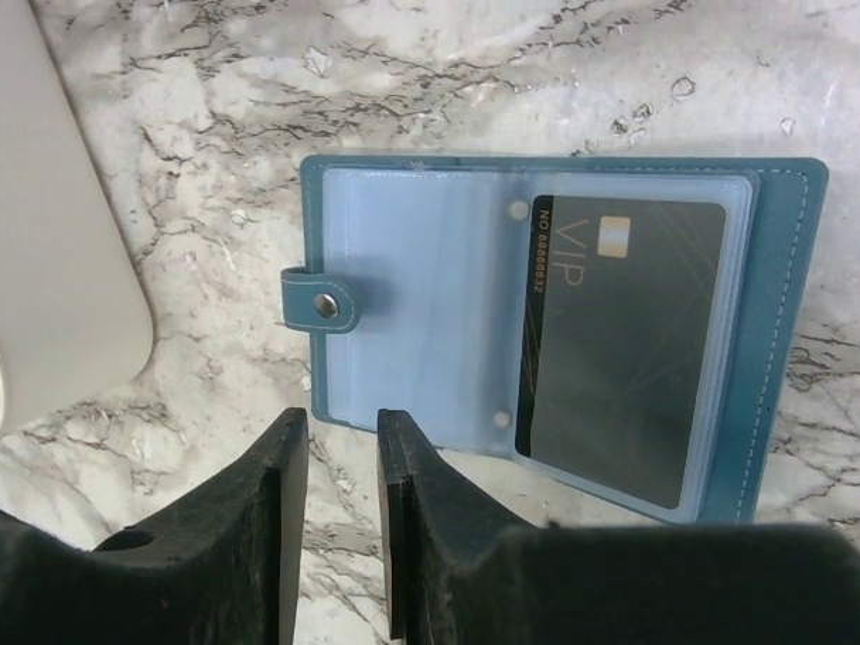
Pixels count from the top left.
### Out of the dark VIP card and the card holder seen at (406,293), which is bigger in real life?
the card holder

### So in this shot, is the dark VIP card right or left of the card holder seen at (406,293)?
right

